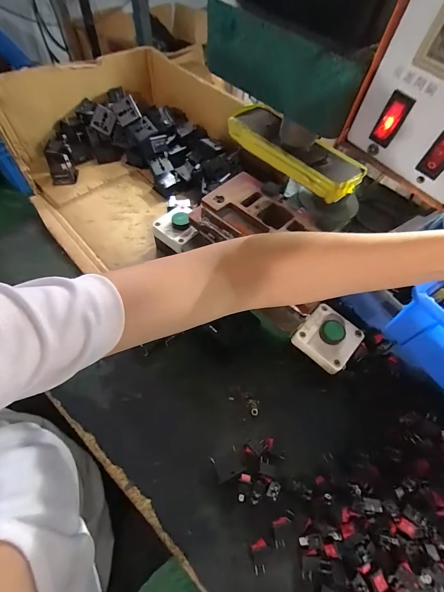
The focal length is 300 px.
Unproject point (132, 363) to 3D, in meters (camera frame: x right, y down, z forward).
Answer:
(-0.116, 0.087, 0.393)

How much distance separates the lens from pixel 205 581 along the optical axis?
11.50 inches

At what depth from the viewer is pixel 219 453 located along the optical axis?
1.144ft

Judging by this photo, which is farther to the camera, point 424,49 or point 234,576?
point 234,576

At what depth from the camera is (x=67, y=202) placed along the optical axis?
1.674 ft

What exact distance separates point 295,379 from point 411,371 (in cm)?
15.1

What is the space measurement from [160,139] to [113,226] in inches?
7.27

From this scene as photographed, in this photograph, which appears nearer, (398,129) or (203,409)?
(398,129)

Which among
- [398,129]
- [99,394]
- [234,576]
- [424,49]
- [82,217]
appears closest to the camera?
[424,49]

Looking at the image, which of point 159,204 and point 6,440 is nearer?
point 6,440

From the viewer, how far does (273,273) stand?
24.2 centimetres

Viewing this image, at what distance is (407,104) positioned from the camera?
0.579 ft

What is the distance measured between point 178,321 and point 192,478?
0.209 m

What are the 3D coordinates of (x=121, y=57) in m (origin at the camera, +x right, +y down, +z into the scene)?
(-0.184, -0.434, 0.552)

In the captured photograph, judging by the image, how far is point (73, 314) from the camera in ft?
0.586

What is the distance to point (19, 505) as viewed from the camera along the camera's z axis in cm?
18.5

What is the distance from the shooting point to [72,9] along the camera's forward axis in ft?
3.733

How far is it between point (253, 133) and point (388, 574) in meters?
0.453

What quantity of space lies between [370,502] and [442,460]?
3.82 inches

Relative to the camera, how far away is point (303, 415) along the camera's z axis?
37.8 centimetres

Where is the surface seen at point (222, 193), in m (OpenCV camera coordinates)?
(0.000, -0.140, 0.413)

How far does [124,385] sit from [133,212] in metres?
0.298

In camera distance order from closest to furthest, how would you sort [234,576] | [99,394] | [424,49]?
[424,49], [234,576], [99,394]
